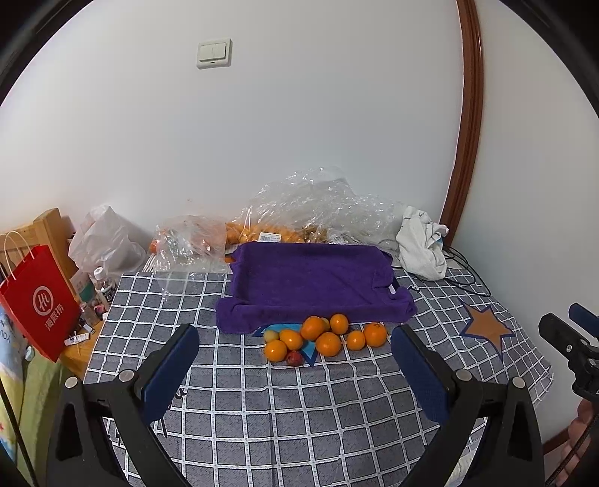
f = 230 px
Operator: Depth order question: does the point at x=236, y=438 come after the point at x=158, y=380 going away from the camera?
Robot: yes
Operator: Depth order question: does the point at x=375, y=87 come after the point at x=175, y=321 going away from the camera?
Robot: yes
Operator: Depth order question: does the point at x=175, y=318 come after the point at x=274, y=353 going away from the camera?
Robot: yes
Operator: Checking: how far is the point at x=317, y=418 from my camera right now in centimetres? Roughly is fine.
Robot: 25 cm
